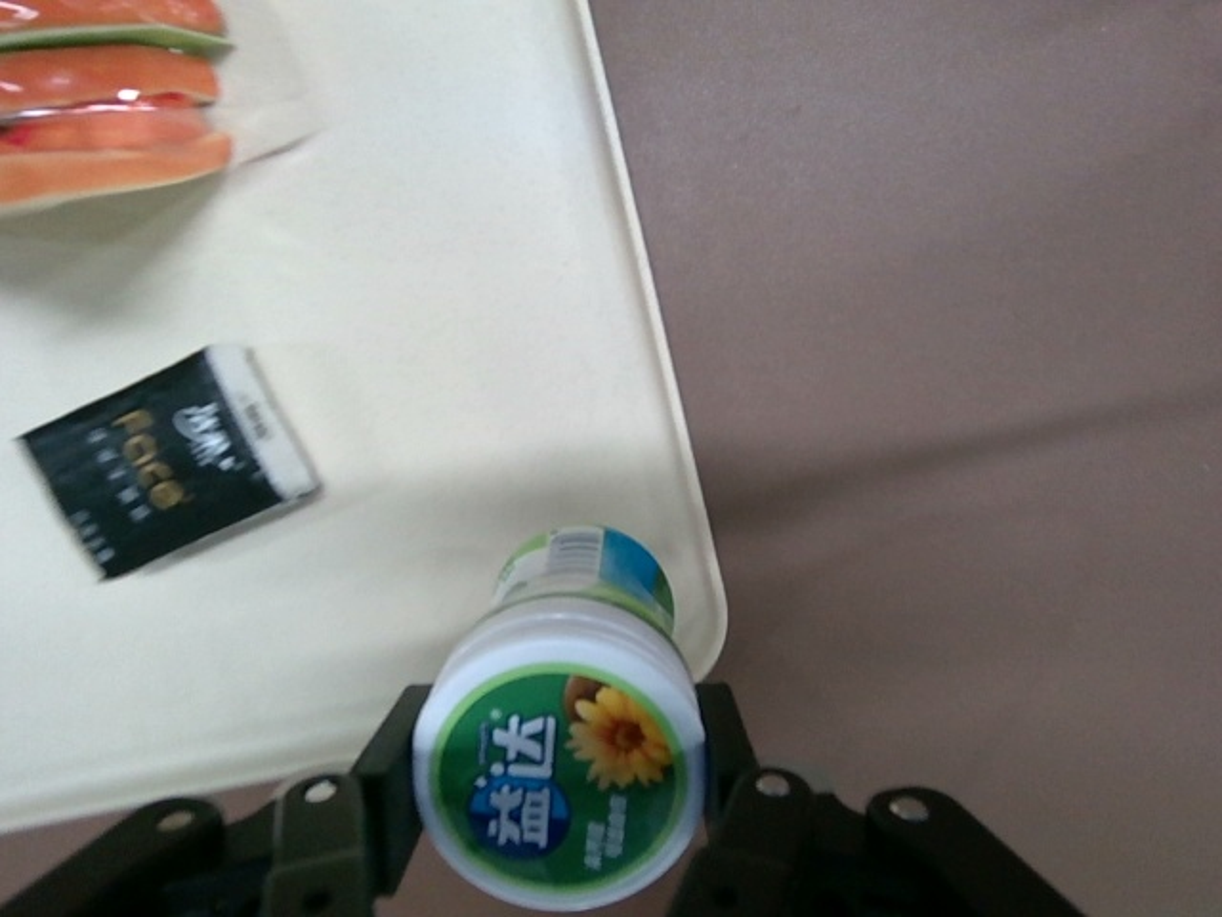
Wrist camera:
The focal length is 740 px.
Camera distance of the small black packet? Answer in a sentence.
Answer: In camera coordinates, the small black packet has a depth of 0.227 meters.
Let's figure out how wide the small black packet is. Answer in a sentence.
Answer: The true width of the small black packet is 0.073 meters.
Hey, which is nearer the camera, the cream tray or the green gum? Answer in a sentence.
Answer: Looking at the cream tray and the green gum, the camera sits closer to the green gum.
